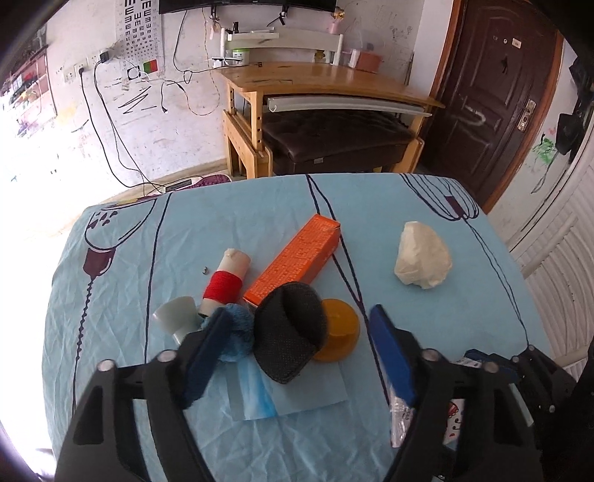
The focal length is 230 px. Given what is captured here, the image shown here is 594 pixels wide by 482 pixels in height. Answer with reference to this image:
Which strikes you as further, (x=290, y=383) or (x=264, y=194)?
(x=264, y=194)

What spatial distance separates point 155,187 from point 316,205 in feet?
4.677

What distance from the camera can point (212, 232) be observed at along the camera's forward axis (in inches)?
7.59

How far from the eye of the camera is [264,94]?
0.654 metres

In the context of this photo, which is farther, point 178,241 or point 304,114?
point 304,114

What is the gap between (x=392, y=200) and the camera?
0.245 m

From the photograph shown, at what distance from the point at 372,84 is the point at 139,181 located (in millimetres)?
1488

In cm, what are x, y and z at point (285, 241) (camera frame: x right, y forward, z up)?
(-1.1, 19.6, 1.0)

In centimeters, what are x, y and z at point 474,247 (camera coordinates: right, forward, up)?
(21.9, 22.2, 0.7)

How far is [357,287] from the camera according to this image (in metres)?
0.177

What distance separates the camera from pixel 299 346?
0.103 metres

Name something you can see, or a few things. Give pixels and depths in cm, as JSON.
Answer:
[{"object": "light blue tablecloth", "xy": [148, 259], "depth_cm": 16.9}, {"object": "blue sheet", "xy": [293, 393], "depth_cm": 11.6}, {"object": "small white cup", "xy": [176, 313], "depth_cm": 12.3}, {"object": "orange box", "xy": [297, 255], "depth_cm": 16.1}, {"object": "wooden desk", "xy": [327, 79], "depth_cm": 72.7}, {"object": "amber cup", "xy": [340, 332], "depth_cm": 12.8}]

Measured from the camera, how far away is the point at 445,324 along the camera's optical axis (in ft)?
0.531

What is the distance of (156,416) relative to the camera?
0.042m

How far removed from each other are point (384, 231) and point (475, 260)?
0.413 feet

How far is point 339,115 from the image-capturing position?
105.6 centimetres

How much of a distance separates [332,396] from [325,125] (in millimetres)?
1100
